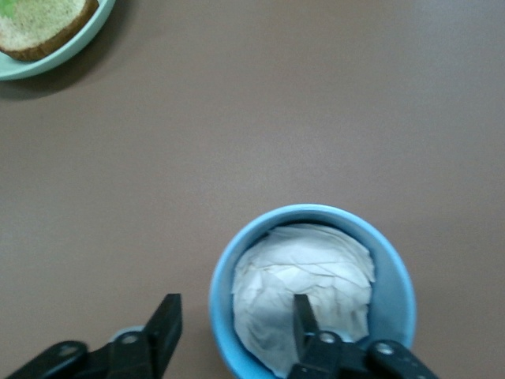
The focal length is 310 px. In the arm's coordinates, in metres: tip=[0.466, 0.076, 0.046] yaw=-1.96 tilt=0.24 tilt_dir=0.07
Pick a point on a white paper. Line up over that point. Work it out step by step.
White paper: pixel (316, 260)
Spot straight below the gripper: (235, 308)
Gap right in the picture ≈ 0.044 m
Gap up in the picture ≈ 0.025 m
Picture right, in the arm's axes = (cos(yaw), sin(yaw)) = (cos(-1.96), sin(-1.96)) = (-0.379, -0.925)
Picture up, in the arm's axes = (-sin(yaw), cos(yaw)) = (0.925, -0.379)
Move = gap right * picture right + gap up * picture up = 0.044 * (-0.379, -0.925) + 0.025 * (0.925, -0.379) = (0.006, -0.050) m
Target = tip + move = (0.466, 0.076) + (0.006, -0.050) = (0.472, 0.026) m
Length of the move = sqrt(0.006^2 + (-0.050)^2) = 0.050 m
Lined up before moving (within 0.02 m)? 0.050 >= 0.02, so no
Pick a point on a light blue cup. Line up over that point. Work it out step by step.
Light blue cup: pixel (391, 312)
Spot straight below the gripper: (235, 308)
Gap right in the picture ≈ 0.084 m
Gap up in the picture ≈ -0.005 m
Picture right, in the arm's axes = (cos(yaw), sin(yaw)) = (cos(-1.96), sin(-1.96)) = (-0.379, -0.925)
Picture up, in the arm's axes = (-sin(yaw), cos(yaw)) = (0.925, -0.379)
Move = gap right * picture right + gap up * picture up = 0.084 * (-0.379, -0.925) + (-0.005) * (0.925, -0.379) = (-0.036, -0.076) m
Target = tip + move = (0.466, 0.076) + (-0.036, -0.076) = (0.430, 0.000) m
Length of the move = sqrt((-0.036)^2 + (-0.076)^2) = 0.084 m
Lined up before moving (within 0.02 m)? 0.084 >= 0.02, so no
